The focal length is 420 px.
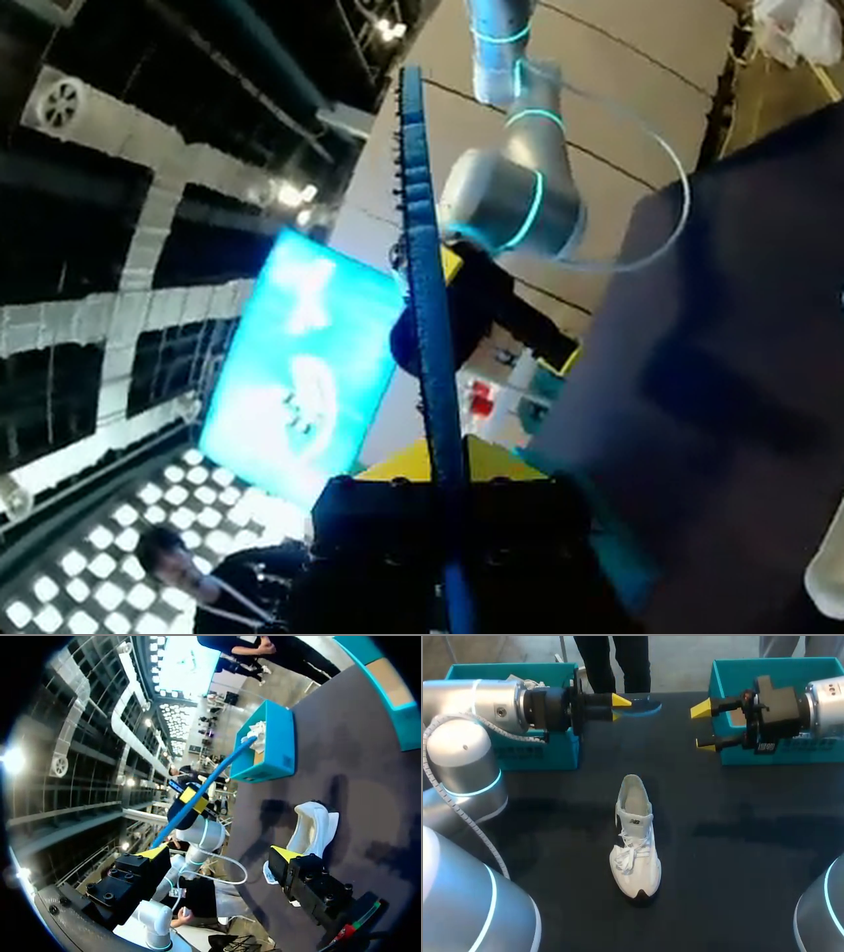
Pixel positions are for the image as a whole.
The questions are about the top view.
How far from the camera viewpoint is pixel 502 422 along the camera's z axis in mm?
1919

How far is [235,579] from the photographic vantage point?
102.8 cm

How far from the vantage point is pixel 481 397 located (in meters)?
1.965

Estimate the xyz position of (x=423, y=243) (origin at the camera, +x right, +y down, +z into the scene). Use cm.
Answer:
(0.0, -1.6, 8.9)

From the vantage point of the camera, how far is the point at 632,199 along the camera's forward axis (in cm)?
203.3

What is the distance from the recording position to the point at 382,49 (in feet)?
20.856

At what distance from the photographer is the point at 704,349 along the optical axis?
19.12 inches

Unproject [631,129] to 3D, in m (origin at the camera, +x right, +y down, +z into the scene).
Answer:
(1.173, -1.051, 1.954)

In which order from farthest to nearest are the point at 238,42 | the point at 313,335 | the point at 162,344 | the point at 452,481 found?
the point at 162,344, the point at 238,42, the point at 313,335, the point at 452,481

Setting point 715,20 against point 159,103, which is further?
point 159,103

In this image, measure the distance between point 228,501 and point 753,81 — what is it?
8639 mm

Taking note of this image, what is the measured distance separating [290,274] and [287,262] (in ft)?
0.163

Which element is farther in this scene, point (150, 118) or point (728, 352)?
point (150, 118)

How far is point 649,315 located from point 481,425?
54.80 inches

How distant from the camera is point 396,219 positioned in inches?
88.21

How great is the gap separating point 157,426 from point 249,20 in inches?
245.94

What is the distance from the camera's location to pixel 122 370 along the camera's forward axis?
15.258ft
